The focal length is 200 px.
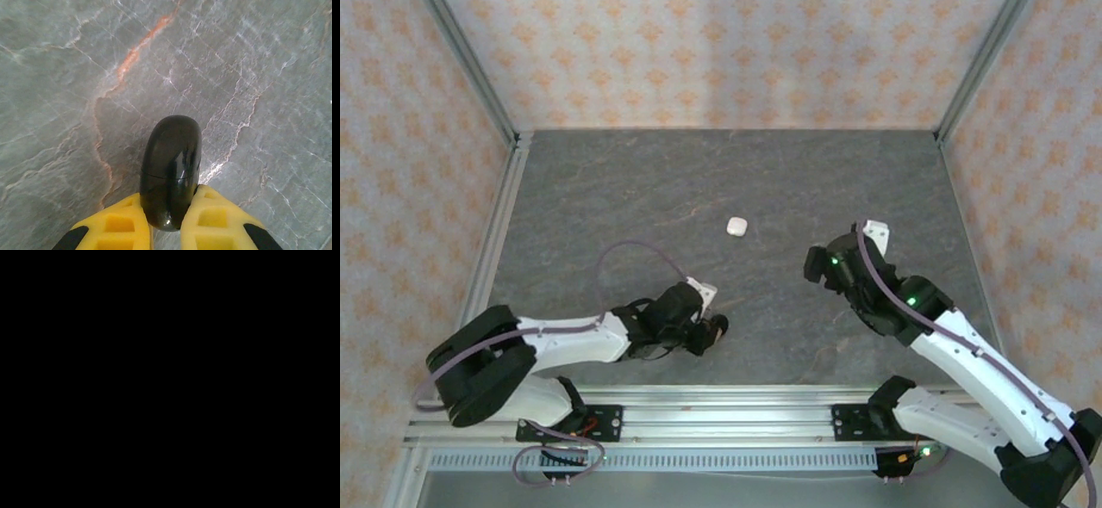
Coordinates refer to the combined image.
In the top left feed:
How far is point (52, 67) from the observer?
0.103 m

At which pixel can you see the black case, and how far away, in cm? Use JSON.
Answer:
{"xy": [171, 166], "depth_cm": 6.9}

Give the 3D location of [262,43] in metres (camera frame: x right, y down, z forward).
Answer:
(0.074, -0.062, 0.152)

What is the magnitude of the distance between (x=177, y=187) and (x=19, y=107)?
84 millimetres

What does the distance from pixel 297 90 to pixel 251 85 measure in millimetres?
45

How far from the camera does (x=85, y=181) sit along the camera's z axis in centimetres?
10.2

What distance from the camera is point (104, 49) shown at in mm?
113

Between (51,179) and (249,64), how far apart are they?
5.64 inches

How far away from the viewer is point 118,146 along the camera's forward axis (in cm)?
10.9

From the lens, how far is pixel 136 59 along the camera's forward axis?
11.8 cm

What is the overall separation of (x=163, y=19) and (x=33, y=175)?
0.113 meters

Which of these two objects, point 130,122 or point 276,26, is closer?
point 130,122

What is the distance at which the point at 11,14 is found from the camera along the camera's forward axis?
0.100 metres

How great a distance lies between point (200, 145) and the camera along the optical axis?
0.082 meters

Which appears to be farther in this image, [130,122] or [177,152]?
[130,122]

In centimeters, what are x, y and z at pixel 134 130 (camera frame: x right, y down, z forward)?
(-1.6, 0.3, 11.3)

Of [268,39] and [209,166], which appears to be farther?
[268,39]

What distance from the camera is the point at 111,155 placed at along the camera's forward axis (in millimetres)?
107
